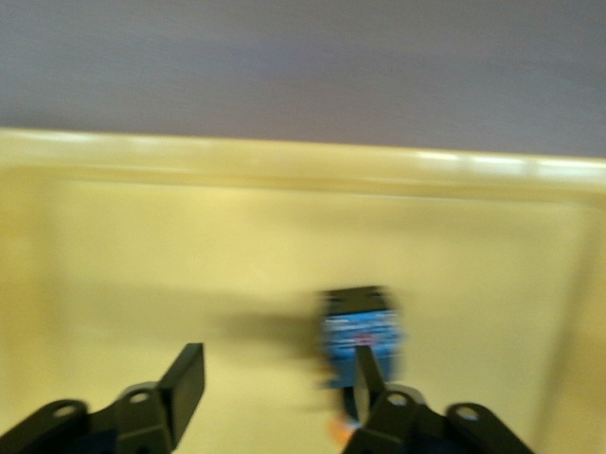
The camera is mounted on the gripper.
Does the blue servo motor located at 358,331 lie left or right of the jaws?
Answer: right
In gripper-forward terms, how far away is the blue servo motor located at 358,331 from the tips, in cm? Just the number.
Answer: 0.5
